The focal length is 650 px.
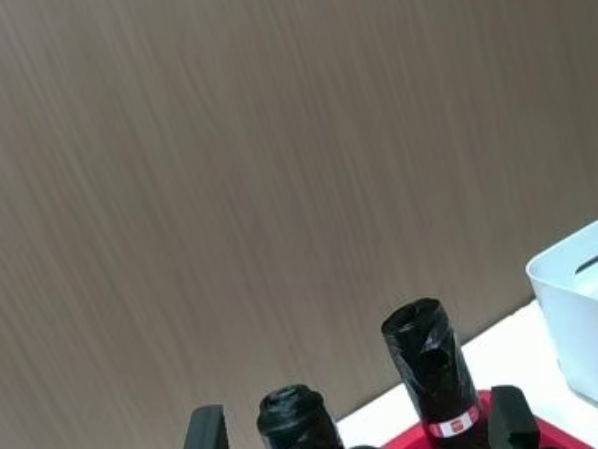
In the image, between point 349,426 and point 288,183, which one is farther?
point 349,426

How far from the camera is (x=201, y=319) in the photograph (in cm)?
54.8

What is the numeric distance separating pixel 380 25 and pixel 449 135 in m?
0.127

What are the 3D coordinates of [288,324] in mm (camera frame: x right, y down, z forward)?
(-9, 89, 582)

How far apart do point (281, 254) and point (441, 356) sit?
0.207 meters

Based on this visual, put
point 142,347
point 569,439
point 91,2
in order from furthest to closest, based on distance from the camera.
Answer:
point 142,347, point 91,2, point 569,439

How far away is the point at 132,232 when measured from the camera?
0.516 metres

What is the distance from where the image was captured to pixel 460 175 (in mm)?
634

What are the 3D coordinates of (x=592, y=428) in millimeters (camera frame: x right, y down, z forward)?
(230, 160, 499)

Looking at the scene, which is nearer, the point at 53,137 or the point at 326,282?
the point at 53,137

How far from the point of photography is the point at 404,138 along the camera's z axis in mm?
603

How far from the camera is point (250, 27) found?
1.738 feet

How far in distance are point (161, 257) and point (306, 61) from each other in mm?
204

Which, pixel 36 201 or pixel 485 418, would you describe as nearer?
pixel 485 418

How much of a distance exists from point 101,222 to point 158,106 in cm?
10.1

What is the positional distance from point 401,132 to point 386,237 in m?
0.100

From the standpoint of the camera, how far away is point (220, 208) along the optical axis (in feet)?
1.777

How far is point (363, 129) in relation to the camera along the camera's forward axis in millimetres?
584

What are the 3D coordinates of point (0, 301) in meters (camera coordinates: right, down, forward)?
(-0.217, 0.056, 0.484)

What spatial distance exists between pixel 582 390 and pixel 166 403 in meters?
0.344

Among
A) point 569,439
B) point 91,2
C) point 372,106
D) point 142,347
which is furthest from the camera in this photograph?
point 372,106

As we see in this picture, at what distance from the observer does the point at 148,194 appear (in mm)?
517

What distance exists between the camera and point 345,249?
1.952 feet
